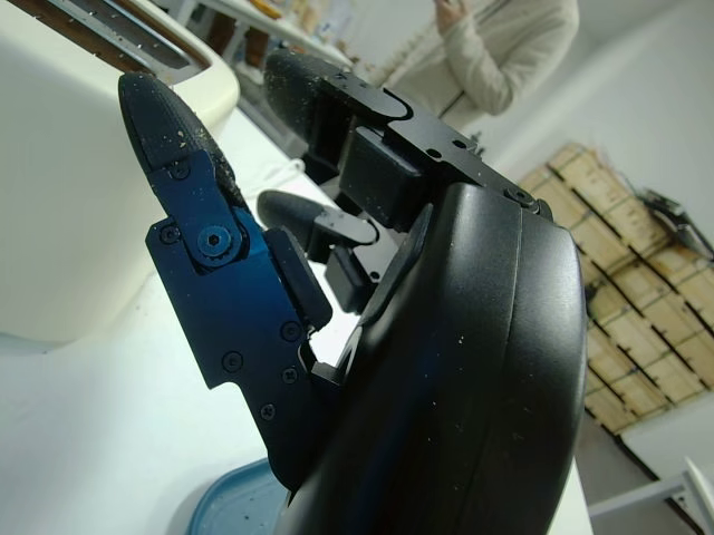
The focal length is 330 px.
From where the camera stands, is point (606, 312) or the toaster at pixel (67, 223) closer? the toaster at pixel (67, 223)
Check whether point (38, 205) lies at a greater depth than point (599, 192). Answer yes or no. no
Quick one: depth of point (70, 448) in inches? ~6.7 inches
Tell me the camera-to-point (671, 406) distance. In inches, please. ~91.9 inches
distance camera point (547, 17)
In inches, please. ~29.7 inches
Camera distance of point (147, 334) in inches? ~9.2 inches
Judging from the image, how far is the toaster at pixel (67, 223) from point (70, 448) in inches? ~4.7 inches
